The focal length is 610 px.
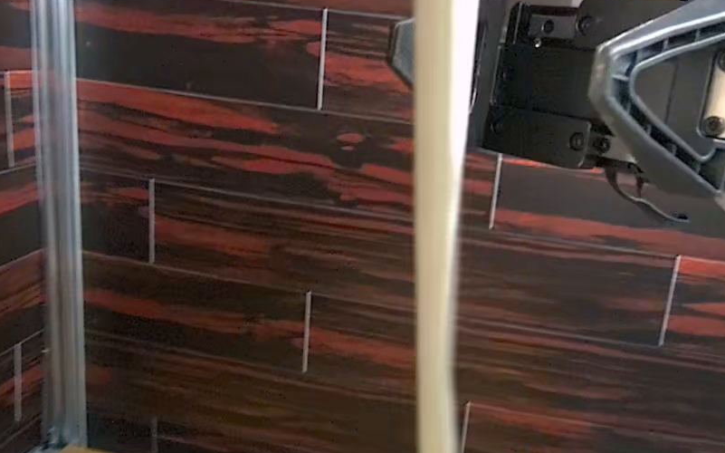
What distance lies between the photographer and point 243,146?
2.530 ft

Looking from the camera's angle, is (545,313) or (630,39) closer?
(630,39)

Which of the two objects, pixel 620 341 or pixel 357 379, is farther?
pixel 357 379

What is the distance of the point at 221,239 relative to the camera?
2.648 feet

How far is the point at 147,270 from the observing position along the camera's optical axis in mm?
840

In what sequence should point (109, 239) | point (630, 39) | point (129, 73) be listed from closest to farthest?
1. point (630, 39)
2. point (129, 73)
3. point (109, 239)

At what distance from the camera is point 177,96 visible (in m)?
0.775

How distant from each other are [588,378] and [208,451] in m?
0.531

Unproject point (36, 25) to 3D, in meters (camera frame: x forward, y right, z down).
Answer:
(0.768, -0.393, -0.229)

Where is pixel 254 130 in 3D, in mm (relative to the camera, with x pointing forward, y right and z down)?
(764, -129, -111)

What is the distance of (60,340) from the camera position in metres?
0.869

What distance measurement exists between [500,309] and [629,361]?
0.552 ft

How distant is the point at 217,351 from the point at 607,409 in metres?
0.515

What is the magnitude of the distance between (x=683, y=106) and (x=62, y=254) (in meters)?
0.815

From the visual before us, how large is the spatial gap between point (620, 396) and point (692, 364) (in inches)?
3.66

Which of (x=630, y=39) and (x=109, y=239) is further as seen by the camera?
(x=109, y=239)

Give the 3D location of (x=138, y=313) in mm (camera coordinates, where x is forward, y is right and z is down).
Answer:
(858, -301, 110)

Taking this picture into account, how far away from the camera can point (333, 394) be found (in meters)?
0.823

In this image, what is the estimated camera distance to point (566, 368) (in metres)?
0.748

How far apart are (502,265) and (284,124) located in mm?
312

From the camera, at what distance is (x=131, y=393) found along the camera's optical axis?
2.919ft

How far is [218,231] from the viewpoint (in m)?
0.805

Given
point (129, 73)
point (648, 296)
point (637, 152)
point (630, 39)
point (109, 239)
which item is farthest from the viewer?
point (109, 239)
